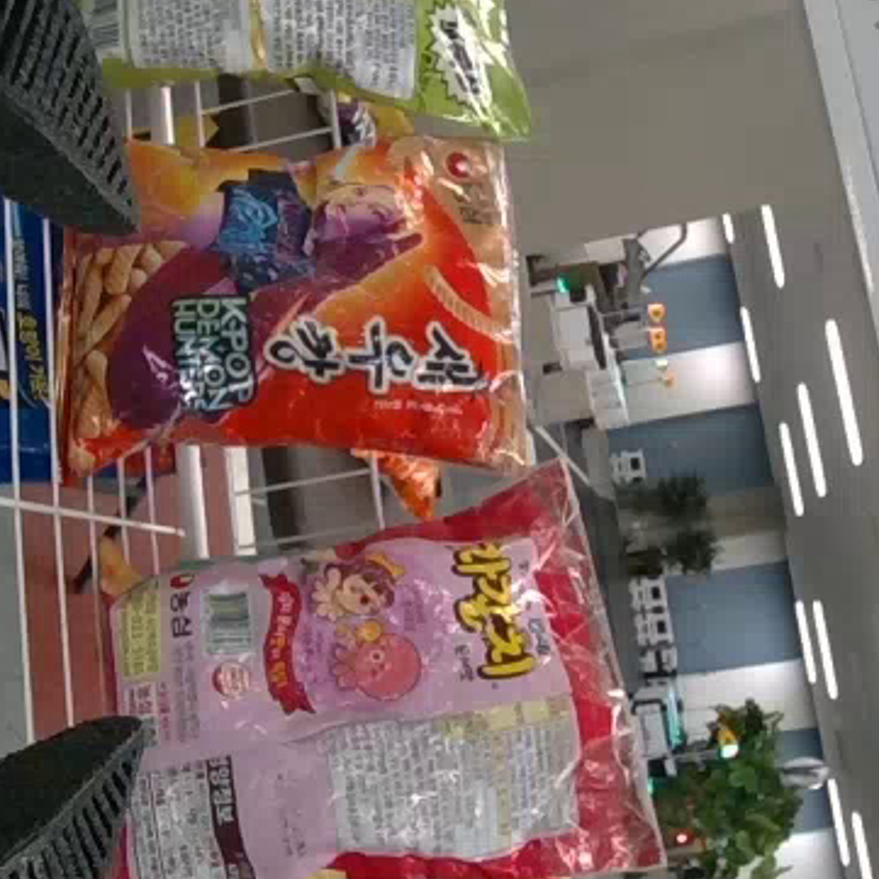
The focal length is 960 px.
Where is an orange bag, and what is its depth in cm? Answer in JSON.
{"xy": [325, 300], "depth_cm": 39.7}
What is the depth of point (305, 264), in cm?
40.4
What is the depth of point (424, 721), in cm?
37.2
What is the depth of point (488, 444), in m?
0.43
